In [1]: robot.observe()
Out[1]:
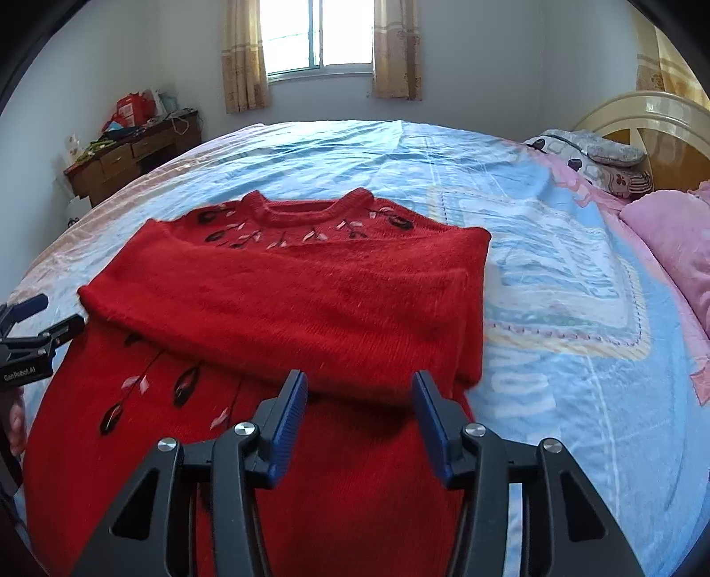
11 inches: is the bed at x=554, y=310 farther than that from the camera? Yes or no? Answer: No.
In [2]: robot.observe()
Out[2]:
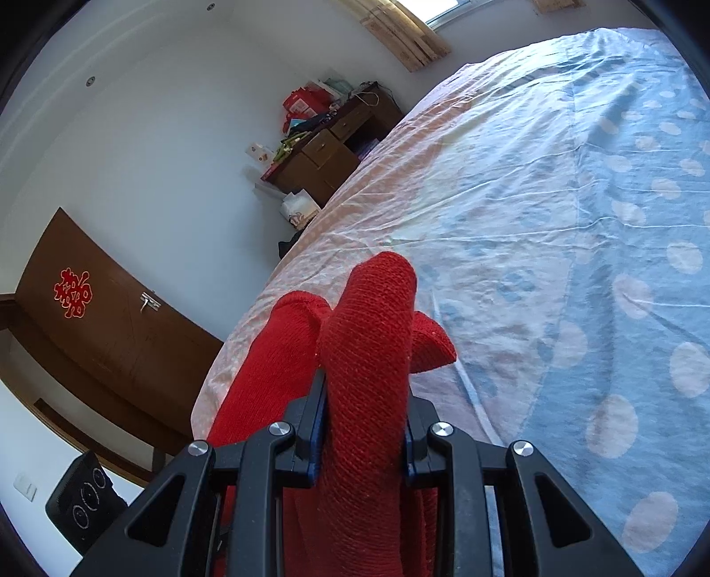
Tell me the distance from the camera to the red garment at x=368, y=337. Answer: 3.7 inches.
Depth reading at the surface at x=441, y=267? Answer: 7.8 inches.
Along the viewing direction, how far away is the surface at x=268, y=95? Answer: 67.9 inches.
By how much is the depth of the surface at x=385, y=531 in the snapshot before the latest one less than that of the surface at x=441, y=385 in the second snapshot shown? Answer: 2.2 inches.
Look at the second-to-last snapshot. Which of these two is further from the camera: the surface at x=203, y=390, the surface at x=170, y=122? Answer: The surface at x=170, y=122.
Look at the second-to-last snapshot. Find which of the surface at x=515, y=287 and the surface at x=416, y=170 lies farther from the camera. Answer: The surface at x=416, y=170.
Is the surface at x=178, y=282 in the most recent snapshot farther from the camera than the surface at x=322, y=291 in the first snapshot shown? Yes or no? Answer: Yes.
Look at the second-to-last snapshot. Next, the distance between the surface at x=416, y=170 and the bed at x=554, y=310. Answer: 13.1 inches.
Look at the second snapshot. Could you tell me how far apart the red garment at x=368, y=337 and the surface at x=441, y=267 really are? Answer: 4.9 inches.
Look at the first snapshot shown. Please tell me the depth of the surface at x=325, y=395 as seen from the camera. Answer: 5.3 inches.
